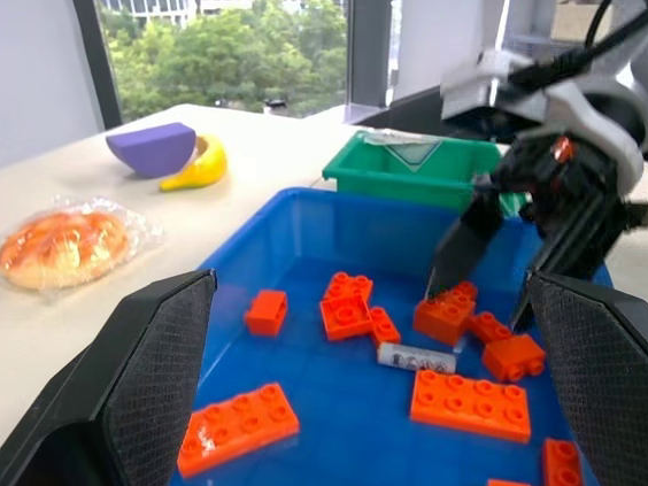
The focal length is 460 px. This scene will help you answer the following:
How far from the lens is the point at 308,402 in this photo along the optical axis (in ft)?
0.83

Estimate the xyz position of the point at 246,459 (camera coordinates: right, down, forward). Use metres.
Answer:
(-0.039, 0.109, 0.224)

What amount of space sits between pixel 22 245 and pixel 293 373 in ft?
0.80

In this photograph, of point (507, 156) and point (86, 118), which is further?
point (86, 118)

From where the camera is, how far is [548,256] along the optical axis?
0.727ft

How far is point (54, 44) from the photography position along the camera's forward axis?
77.6cm

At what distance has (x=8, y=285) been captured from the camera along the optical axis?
0.36m

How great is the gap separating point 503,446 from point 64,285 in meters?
0.33

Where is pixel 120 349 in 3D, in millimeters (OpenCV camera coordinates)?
(-29, 15, 65)

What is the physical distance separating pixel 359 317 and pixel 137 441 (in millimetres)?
242

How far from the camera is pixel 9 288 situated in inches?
14.13

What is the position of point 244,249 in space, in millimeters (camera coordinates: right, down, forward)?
(-53, 5, 302)

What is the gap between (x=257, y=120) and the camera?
0.76m

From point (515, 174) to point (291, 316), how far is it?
17.2 cm

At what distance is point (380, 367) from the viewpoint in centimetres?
27.5

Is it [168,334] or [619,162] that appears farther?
[619,162]

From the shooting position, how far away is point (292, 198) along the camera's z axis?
1.198ft

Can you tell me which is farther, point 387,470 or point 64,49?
point 64,49

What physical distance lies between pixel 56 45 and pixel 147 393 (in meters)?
0.91

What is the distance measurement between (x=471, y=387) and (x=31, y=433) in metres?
0.23

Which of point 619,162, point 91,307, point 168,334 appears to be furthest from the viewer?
point 91,307

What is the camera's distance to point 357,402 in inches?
9.96

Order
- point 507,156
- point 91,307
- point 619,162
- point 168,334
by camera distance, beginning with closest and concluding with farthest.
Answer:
point 168,334
point 619,162
point 507,156
point 91,307
